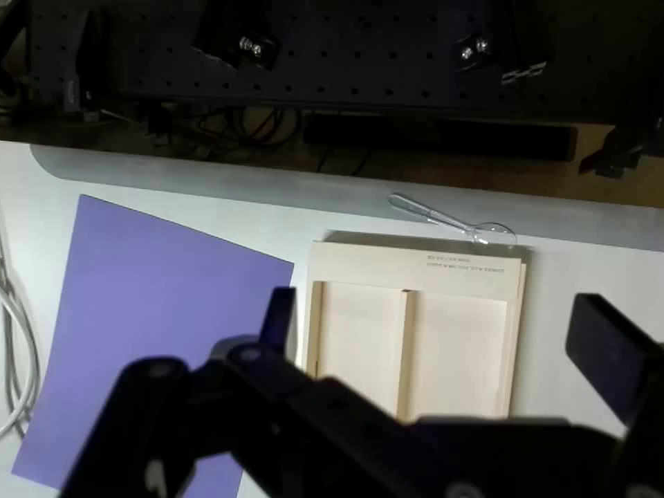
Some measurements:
From where the camera stands, is the mat located at (131, 297) or pixel (229, 362) closer?
A) pixel (229, 362) B) the mat located at (131, 297)
Answer:
A)
From where the camera stands, is pixel (19, 249) or pixel (584, 263) closer?
A) pixel (19, 249) B) pixel (584, 263)
Answer:
B)
From where the camera stands, is pixel (32, 413) or pixel (253, 128) closer?
A) pixel (32, 413) B) pixel (253, 128)
Answer:
A)
69 cm: is pixel (140, 45) farther than that from the camera?
A) Yes B) No
Answer:
B)
What is the depth value of pixel (113, 60)?
A) 49.4 cm B) 105.4 cm
Answer:
A)
How much distance lies between the mat located at (131, 297) and pixel (32, 413), point to point?
A) 5.2 cm B) 19.4 cm C) 37.6 cm D) 10.1 cm
Answer:
B)
What's the straight distance from pixel (253, 128) over to pixel (229, 362)?
A) 59.0 cm B) 117.3 cm C) 41.8 cm D) 83.2 cm
Answer:
B)
